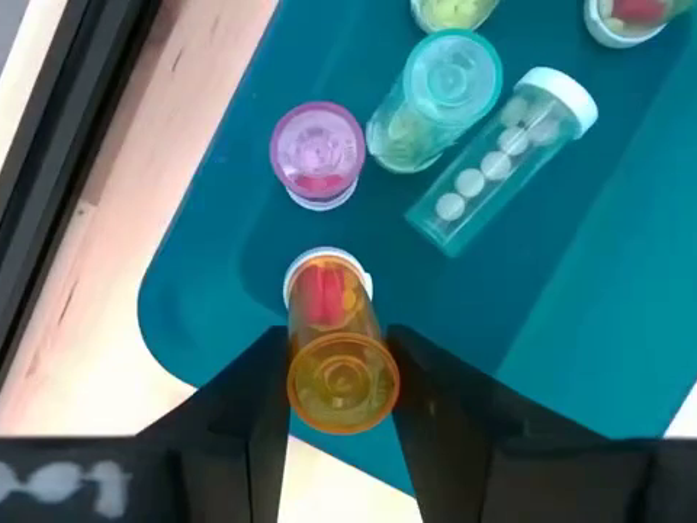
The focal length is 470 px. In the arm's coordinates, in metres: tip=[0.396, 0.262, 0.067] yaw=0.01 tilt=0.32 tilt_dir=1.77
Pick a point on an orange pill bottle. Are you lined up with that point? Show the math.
Orange pill bottle: at (337, 349)
Where the gripper would land: (344, 349)
Error right in the picture ≈ -0.002 m
Error up in the picture ≈ 0.004 m
Picture right, in the arm's axes = (cos(yaw), sin(yaw)) = (cos(0.01), sin(0.01)) = (1.000, 0.010)
Picture up, in the arm's axes = (-sin(yaw), cos(yaw)) = (-0.010, 1.000)
Move = error right × picture right + error up × picture up = -0.002 × (1.000, 0.010) + 0.004 × (-0.010, 1.000) = (-0.002, 0.004) m
Goal = tip + move = (0.396, 0.262) + (-0.002, 0.004) = (0.394, 0.266) m
Distance to move = √((-0.002)² + 0.004²) = 0.004 m
Lined up (within 0.02 m)? 0.004 < 0.02, so yes
